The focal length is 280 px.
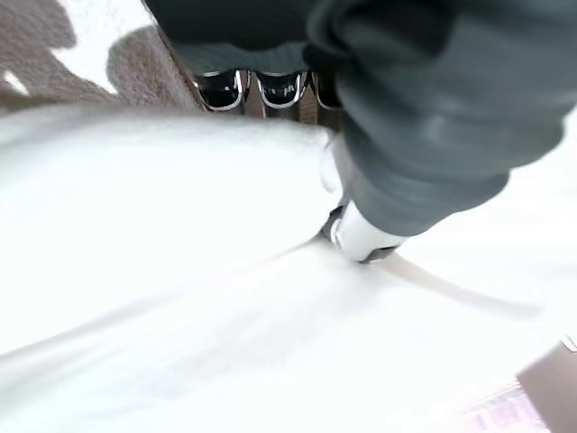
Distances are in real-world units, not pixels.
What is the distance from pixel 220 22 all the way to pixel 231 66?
17 millimetres

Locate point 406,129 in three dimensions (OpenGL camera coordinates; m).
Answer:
(0.026, 0.024, -0.065)

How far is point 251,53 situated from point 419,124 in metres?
0.05

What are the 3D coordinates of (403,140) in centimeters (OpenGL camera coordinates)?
(2.6, 2.2, -6.7)

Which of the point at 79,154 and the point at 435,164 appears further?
the point at 79,154

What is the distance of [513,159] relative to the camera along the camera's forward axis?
66 mm

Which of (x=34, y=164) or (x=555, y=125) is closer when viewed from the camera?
(x=555, y=125)

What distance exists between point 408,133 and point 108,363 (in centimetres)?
12.2

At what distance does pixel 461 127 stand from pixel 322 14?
0.121 ft

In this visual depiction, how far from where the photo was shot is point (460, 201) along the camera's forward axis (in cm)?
8.4

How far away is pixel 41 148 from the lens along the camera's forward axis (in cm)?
10.2

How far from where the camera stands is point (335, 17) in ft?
0.18

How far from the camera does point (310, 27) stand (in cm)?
6.2

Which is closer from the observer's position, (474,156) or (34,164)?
(474,156)

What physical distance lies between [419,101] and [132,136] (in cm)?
9.9

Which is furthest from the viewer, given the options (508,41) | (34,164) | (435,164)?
(34,164)

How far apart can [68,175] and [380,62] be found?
4.31 inches

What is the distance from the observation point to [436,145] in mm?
64

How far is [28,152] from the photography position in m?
0.10

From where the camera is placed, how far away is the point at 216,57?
8.8cm

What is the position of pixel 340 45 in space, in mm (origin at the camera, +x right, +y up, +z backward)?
(10, 40, -60)

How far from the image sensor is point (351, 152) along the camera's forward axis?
0.09m

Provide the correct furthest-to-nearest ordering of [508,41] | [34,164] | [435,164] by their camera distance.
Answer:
[34,164] → [435,164] → [508,41]
